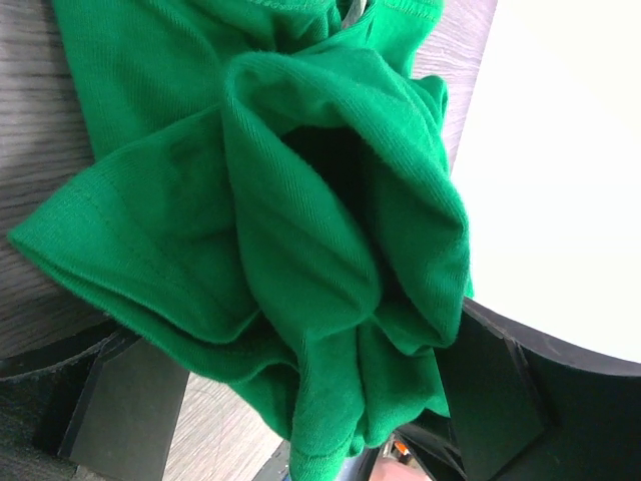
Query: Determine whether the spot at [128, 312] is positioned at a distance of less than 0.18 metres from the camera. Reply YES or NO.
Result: YES
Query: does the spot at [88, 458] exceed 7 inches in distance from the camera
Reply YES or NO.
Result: NO
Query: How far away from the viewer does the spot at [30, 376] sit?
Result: 6.1 centimetres
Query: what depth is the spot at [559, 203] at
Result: 59.6 centimetres
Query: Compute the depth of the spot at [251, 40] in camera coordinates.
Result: 11.9 centimetres
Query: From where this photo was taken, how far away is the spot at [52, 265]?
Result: 7.9 centimetres
